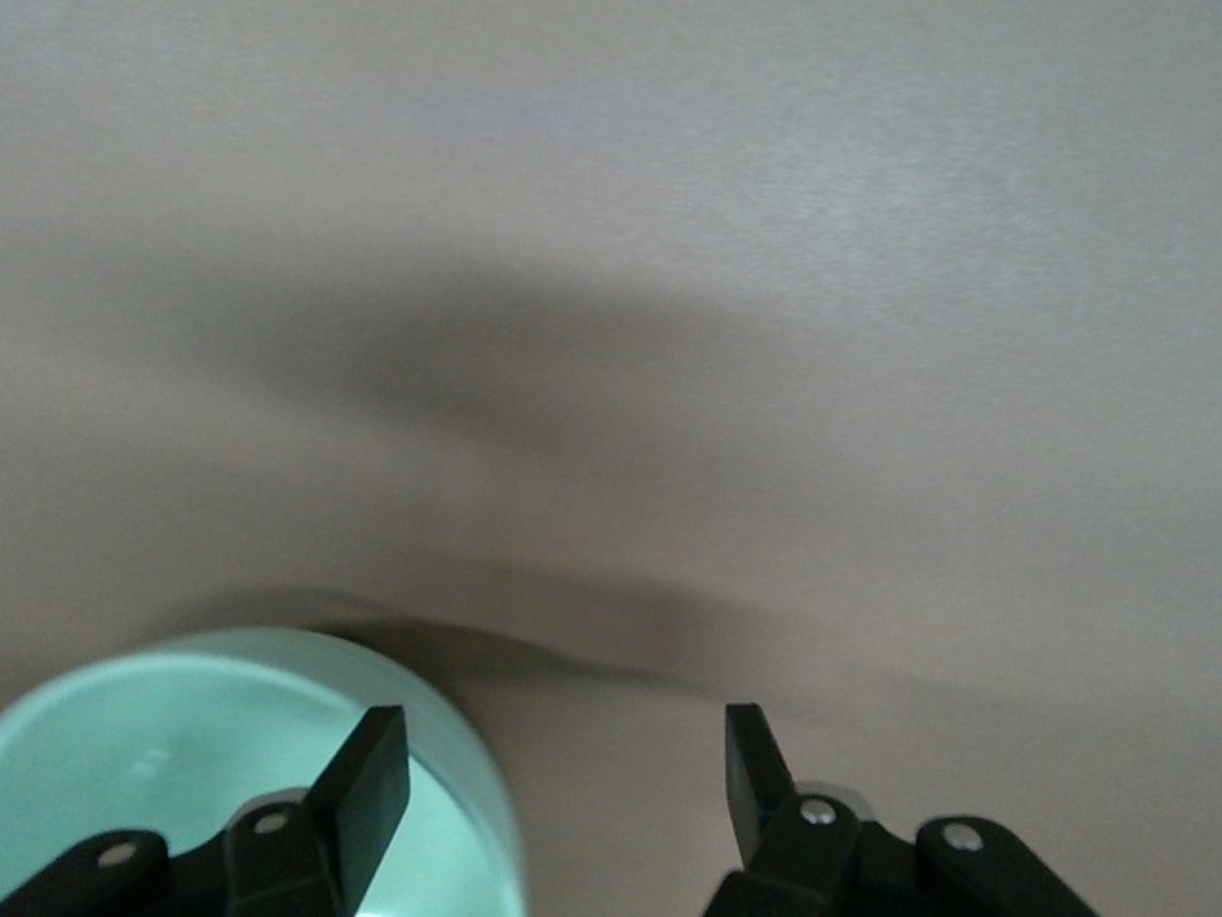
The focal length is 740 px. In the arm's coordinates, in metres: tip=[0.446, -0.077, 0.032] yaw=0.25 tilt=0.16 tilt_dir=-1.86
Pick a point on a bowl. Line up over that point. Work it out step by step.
Bowl: pixel (212, 755)
Spot straight below the gripper: (584, 655)
Gap right in the picture ≈ -0.101 m
Gap up in the picture ≈ -0.029 m
Picture right, in the arm's axes = (cos(yaw), sin(yaw)) = (cos(0.25), sin(0.25)) = (0.969, 0.247)
Picture up, in the arm's axes = (-sin(yaw), cos(yaw)) = (-0.247, 0.969)
Move = gap right · picture right + gap up · picture up = -0.101 · (0.969, 0.247) + (-0.029) · (-0.247, 0.969) = (-0.091, -0.053) m
Goal = tip + move = (0.446, -0.077) + (-0.091, -0.053) = (0.355, -0.130) m
Distance to move = √((-0.091)² + (-0.053)²) = 0.105 m
Lined up already (within 0.02 m)? 0.105 ≥ 0.02, so no
